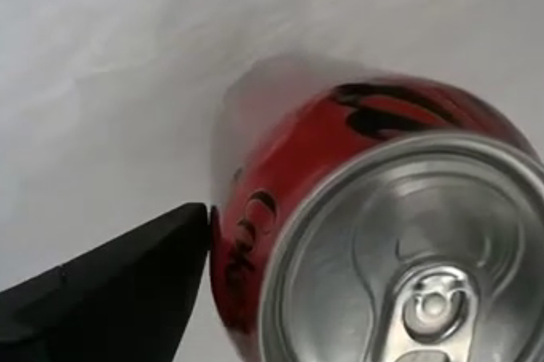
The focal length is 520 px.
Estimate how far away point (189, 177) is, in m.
0.19
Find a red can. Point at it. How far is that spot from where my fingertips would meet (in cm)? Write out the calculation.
Where the fingertips would meet: at (390, 225), depth ≈ 11.0 cm
Red can: at (315, 112), depth ≈ 10.3 cm
Ahead = object depth − fingertip depth = 10.3 − 11.0 = -0.7 cm
Right of the fingertips ≈ -1.6 cm
Down from the fingertips ≈ -2.4 cm
Distance = √(ahead² + right² + down²) = √((-0.7)² + (-1.6)² + (-2.4)²) = 3.0 cm
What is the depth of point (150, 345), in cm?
8.3
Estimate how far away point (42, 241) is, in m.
0.18
